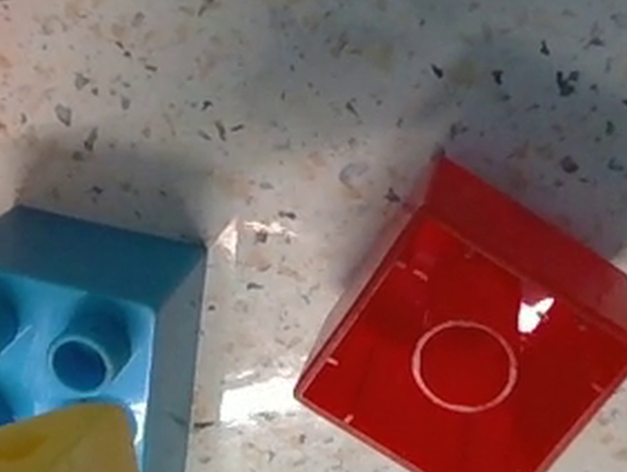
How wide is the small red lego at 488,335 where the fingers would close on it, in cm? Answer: I'd put it at 3.2 cm.
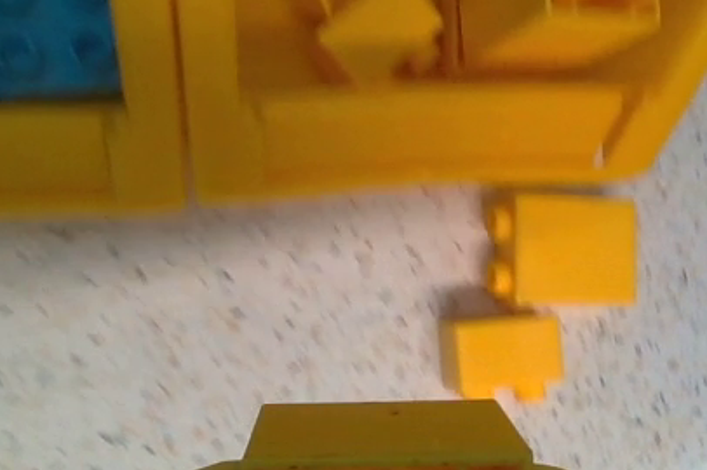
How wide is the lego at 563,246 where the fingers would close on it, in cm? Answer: I'd put it at 4.2 cm.
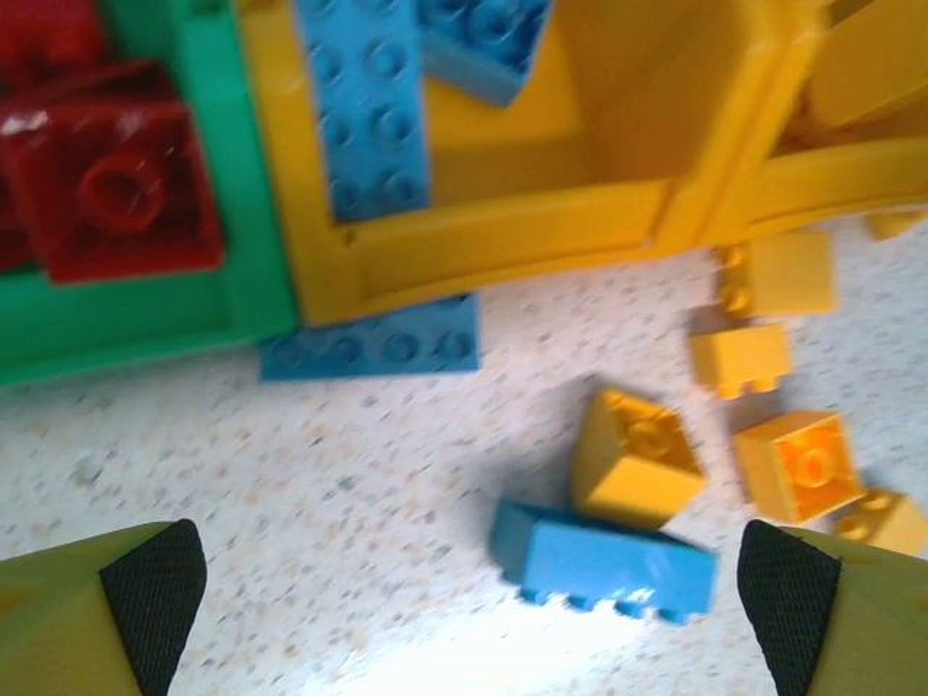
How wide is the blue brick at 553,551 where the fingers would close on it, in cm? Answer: I'd put it at 2.3 cm.
